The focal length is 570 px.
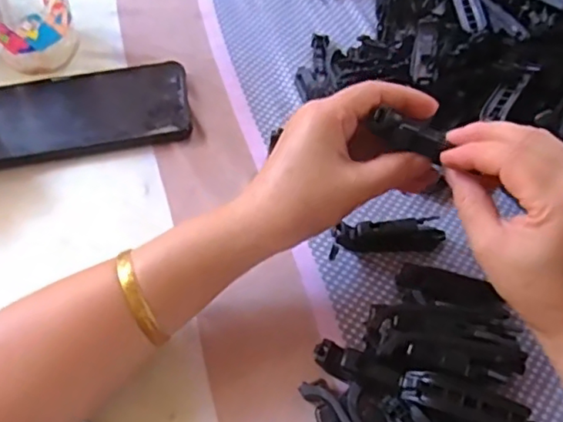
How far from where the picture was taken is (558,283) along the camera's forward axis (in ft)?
0.913

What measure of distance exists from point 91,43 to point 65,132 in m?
0.104

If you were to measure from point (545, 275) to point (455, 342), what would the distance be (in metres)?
0.066

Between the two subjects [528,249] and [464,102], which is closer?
[528,249]

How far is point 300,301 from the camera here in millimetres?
369

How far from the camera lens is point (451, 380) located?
1.032ft

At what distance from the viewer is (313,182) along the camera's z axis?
0.986 ft

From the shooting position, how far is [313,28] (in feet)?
1.604

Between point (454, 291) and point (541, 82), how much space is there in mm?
176

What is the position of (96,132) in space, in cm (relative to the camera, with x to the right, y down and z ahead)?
(-13.6, -5.8, 42.4)

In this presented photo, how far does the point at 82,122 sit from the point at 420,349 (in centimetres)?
29.1

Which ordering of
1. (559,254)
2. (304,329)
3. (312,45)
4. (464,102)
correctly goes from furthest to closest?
1. (312,45)
2. (464,102)
3. (304,329)
4. (559,254)

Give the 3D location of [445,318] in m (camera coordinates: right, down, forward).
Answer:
(0.094, 0.062, 0.330)

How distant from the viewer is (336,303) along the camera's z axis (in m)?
0.366

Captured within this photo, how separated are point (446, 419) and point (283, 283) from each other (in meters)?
0.128

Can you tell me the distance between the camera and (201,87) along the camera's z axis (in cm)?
45.9

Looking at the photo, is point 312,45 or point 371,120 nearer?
point 371,120

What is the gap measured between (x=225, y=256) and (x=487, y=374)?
0.519 feet

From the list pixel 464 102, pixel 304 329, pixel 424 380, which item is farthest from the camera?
pixel 464 102

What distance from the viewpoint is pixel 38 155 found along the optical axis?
16.29 inches

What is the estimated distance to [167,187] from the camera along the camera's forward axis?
40.9 centimetres

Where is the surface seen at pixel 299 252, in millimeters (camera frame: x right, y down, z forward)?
(12, 28, 384)

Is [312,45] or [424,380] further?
[312,45]
